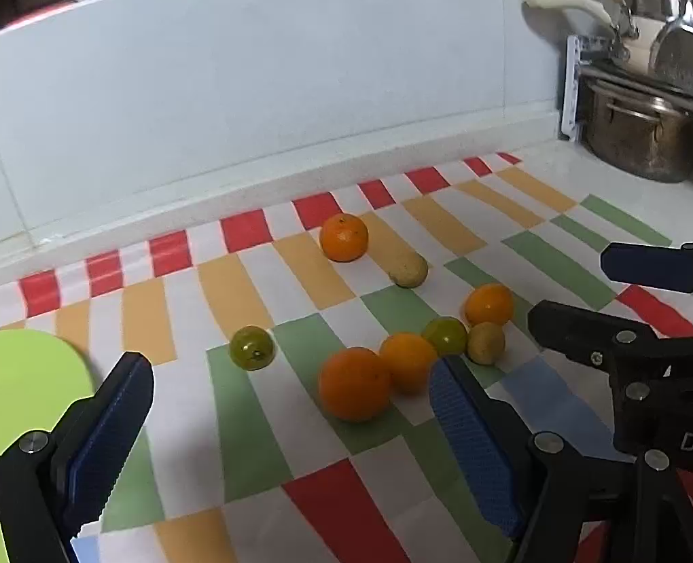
What is the Euclidean distance between the large orange at (355,384) and the spot at pixel (199,71)? Roughly is fine. -> 290 millimetres
Tell me the distance between the camera and the large orange at (355,384). Roughly is fine. -> 210 millimetres
Of the spot at pixel (141,444) and the spot at pixel (151,52), which has the smaller depth? -> the spot at pixel (141,444)
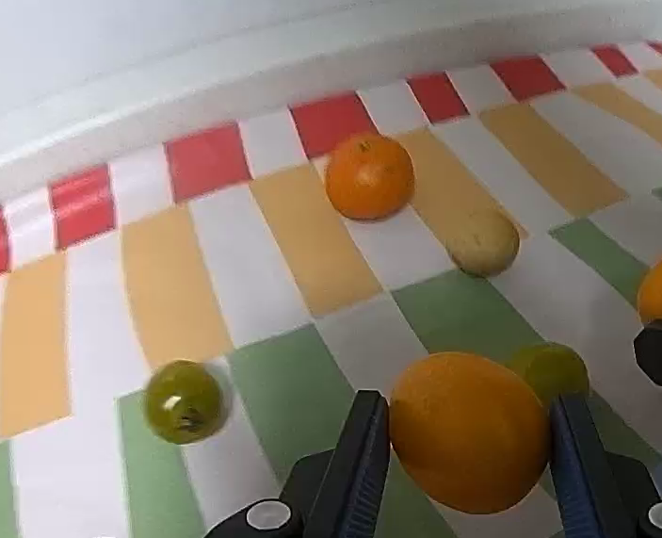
What is the Euclidean distance between the tan round fruit at (485,241) and the spot at pixel (626,52)? Roughly is fine. -> 264 millimetres
Tell me the distance between the camera and the tan round fruit at (485,241). Roughly is fine. -> 221 millimetres
Of the spot at pixel (510,513) and the spot at pixel (135,407), which has the smaller depth? -> the spot at pixel (510,513)
